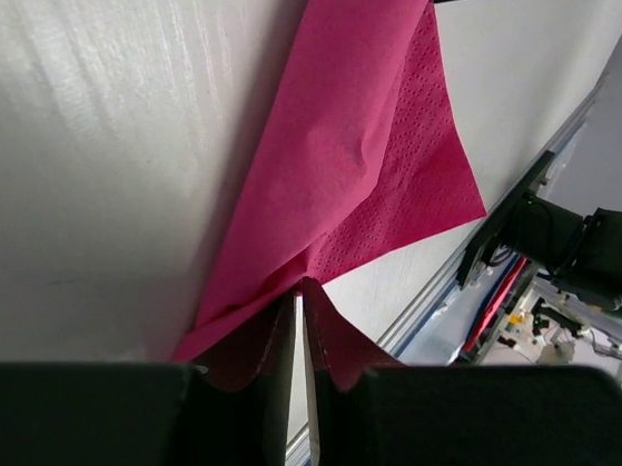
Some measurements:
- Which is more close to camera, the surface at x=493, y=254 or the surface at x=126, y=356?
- The surface at x=126, y=356.
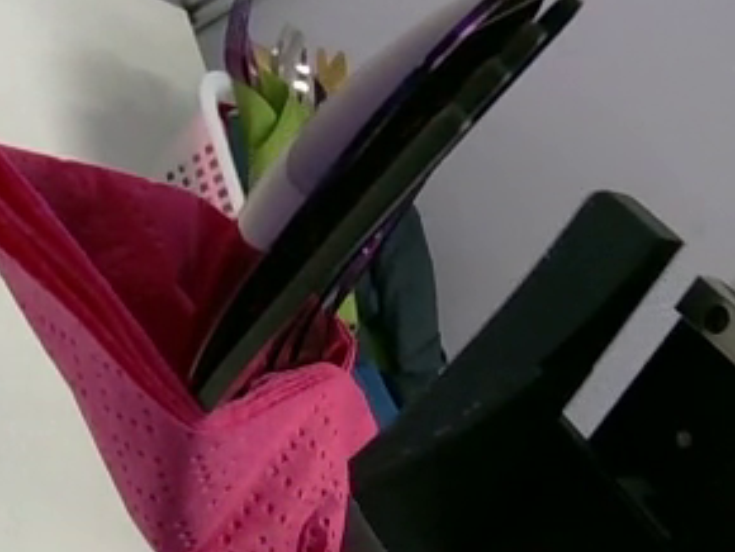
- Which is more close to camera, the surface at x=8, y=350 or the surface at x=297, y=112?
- The surface at x=8, y=350.
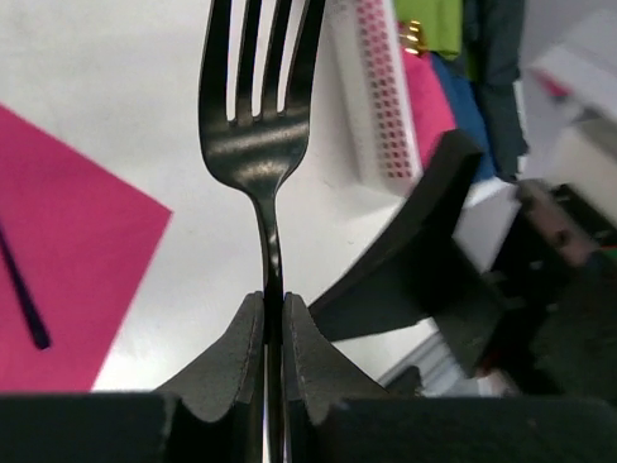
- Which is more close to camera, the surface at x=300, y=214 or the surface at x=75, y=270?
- The surface at x=75, y=270.
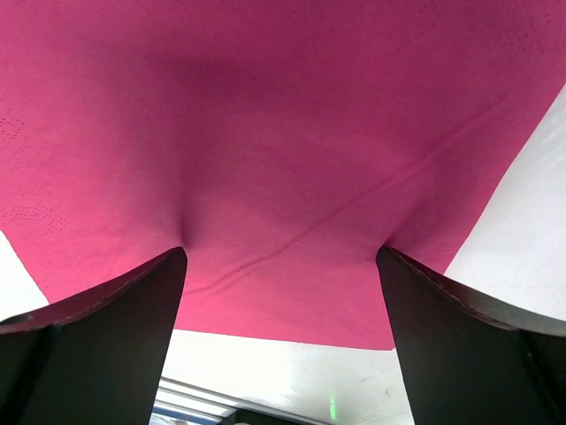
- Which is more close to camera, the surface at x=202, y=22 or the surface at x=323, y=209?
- The surface at x=202, y=22.
